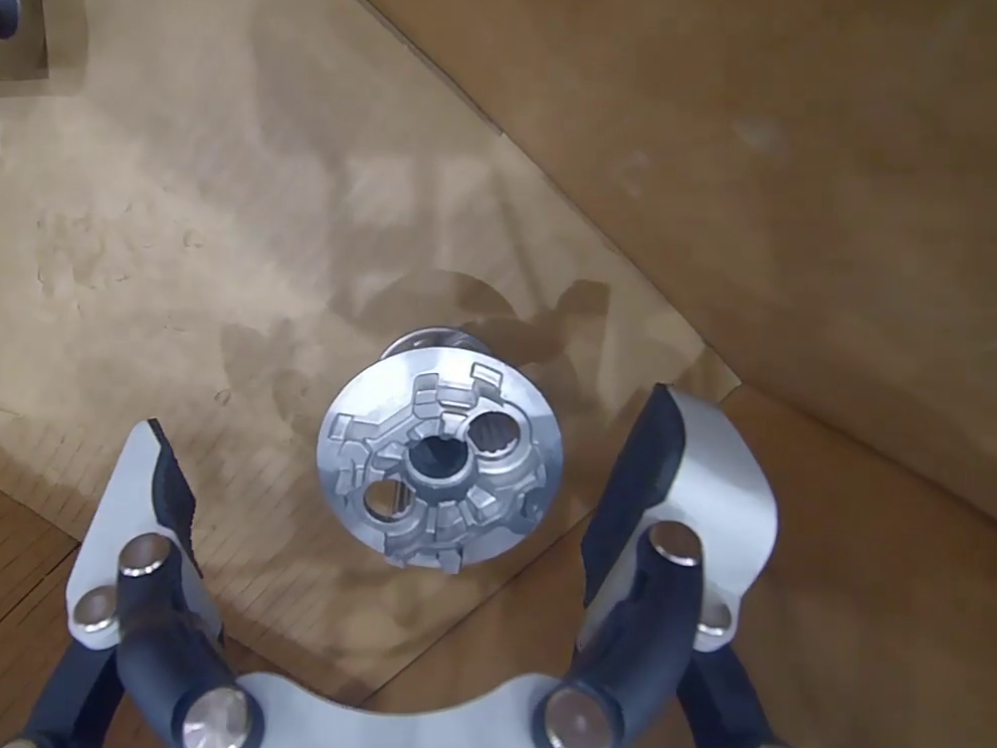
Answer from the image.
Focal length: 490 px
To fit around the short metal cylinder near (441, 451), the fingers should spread 5.5 cm.
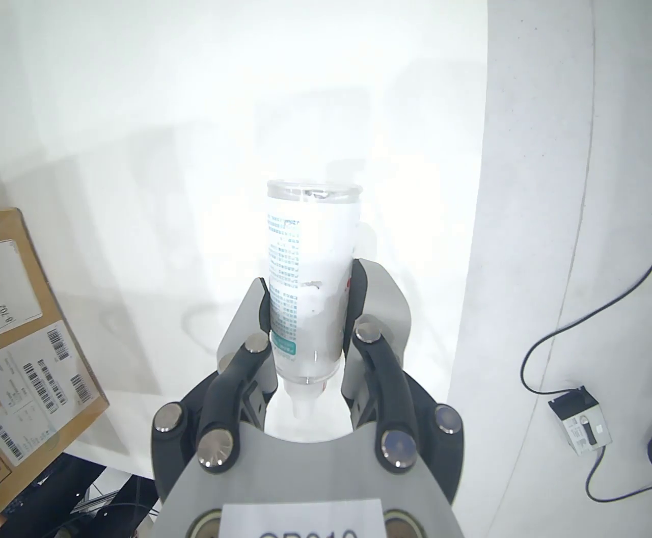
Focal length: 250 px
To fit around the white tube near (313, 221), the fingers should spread 3.2 cm.
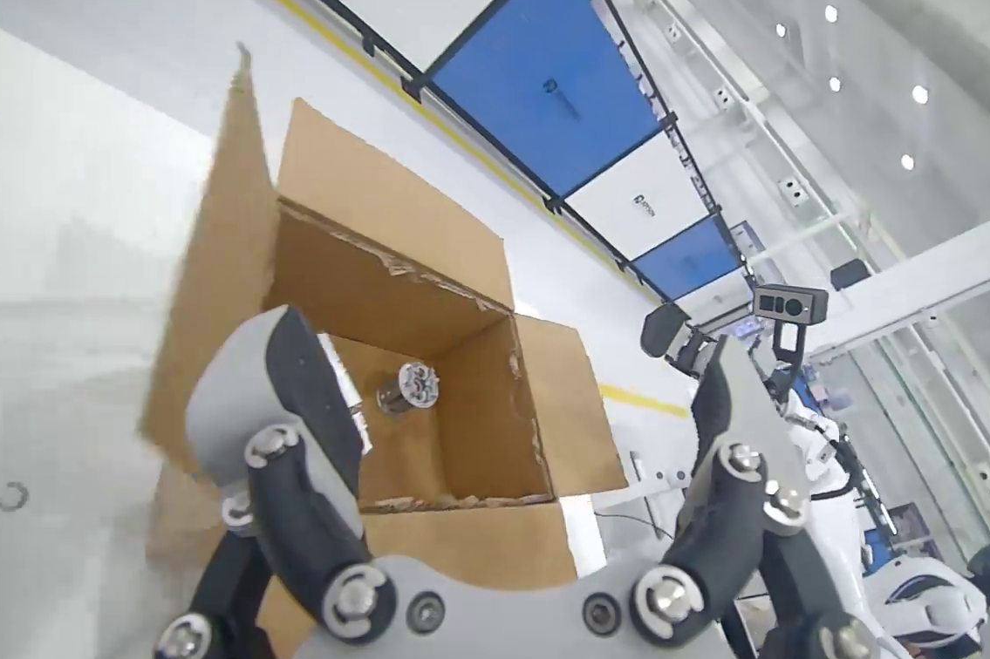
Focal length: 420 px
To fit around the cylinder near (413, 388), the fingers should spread 5.0 cm.
